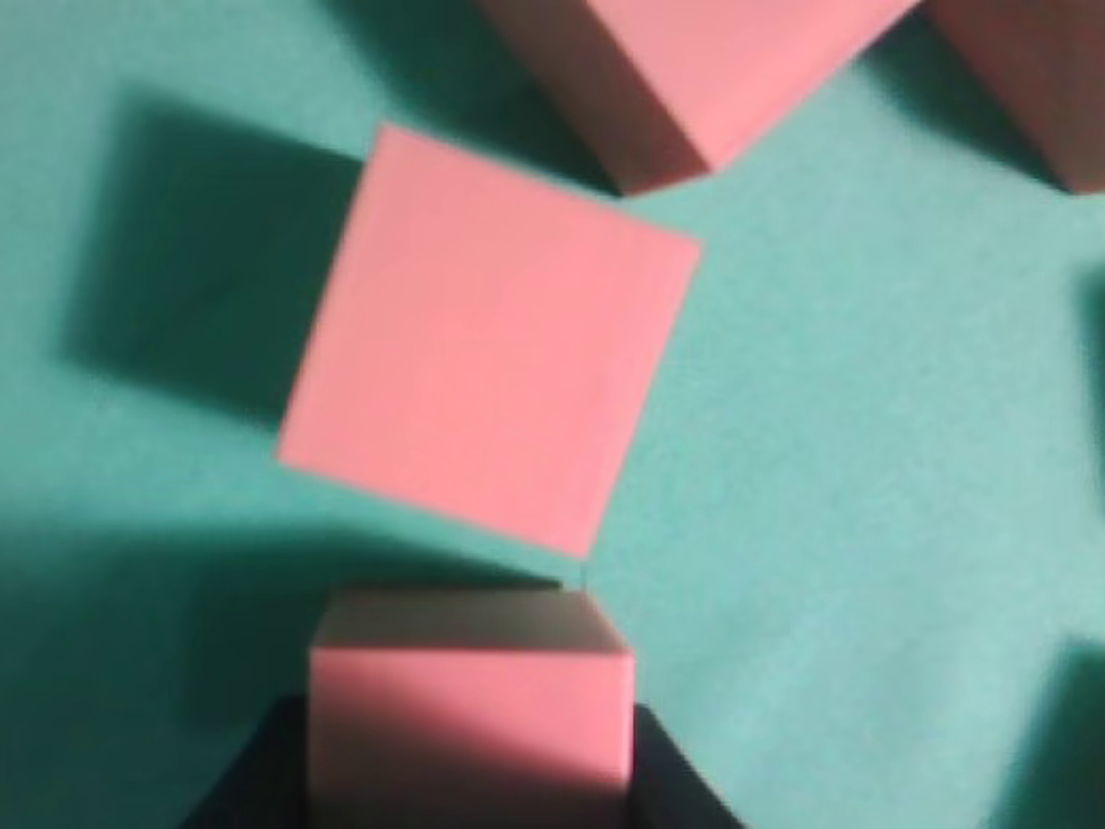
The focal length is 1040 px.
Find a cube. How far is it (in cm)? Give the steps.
Location: (496, 313)
Endpoints: (424, 507), (542, 184)
Size in the image = √((542 - 424)² + (507 - 184)²) = 344 px
Physical size ≈ 3.0 cm
Depth = focal length × physical size / size in the image = 1040 × 3.0 / 344 = 9.1 cm
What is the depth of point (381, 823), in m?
0.098
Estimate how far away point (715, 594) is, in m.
0.129
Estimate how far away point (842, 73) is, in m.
0.120
